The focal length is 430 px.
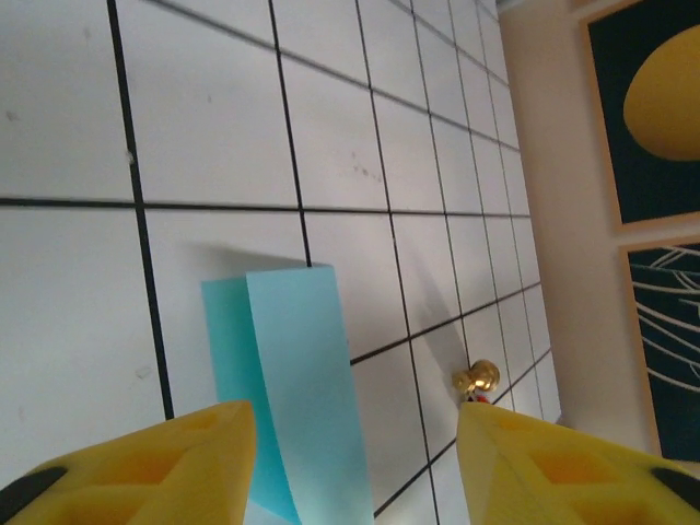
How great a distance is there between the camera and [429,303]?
37.3cm

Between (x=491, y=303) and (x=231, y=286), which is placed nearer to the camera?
(x=231, y=286)

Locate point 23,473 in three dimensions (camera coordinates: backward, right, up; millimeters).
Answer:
(-142, -108, -69)

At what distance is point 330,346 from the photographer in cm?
26.8

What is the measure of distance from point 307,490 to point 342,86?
0.27m

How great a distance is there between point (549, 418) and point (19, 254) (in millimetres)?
645

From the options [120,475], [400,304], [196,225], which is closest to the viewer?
[120,475]

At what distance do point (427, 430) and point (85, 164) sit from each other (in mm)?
295

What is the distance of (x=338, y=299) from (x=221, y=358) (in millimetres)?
94

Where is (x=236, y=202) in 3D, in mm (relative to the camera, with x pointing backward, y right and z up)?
(-226, -58, 32)

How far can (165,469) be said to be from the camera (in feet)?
0.24

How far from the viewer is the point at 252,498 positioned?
0.687 feet

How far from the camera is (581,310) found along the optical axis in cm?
67.9

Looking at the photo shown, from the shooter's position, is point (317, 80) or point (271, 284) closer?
point (271, 284)

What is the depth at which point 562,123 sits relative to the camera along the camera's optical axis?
681mm

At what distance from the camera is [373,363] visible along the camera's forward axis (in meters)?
0.30

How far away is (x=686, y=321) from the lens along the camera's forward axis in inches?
23.83
